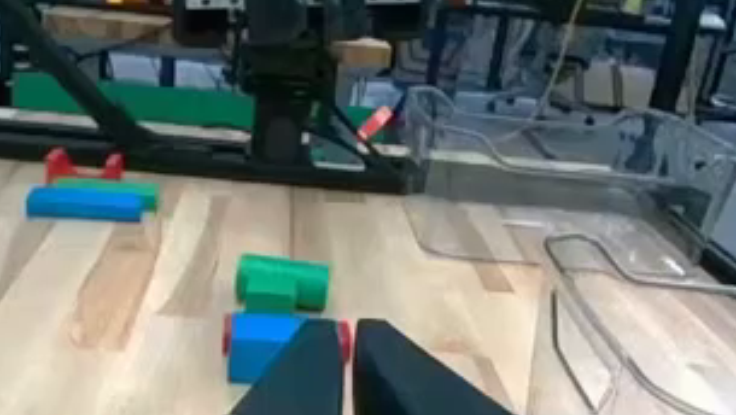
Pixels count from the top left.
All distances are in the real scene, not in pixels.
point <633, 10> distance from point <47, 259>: 4035 millimetres.
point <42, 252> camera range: 539 millimetres.
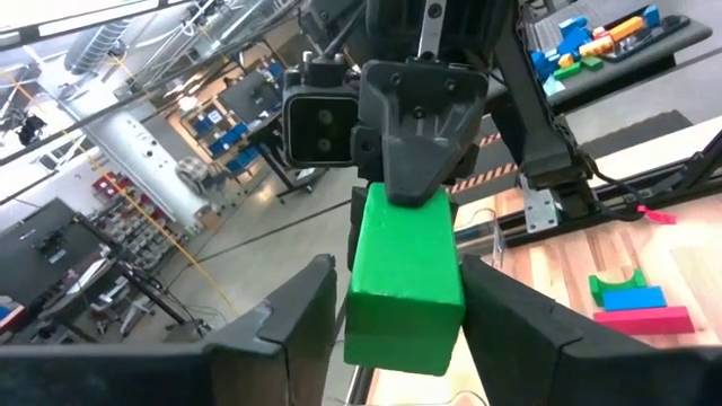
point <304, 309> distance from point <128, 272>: 3482 millimetres.
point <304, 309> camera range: 71 millimetres.
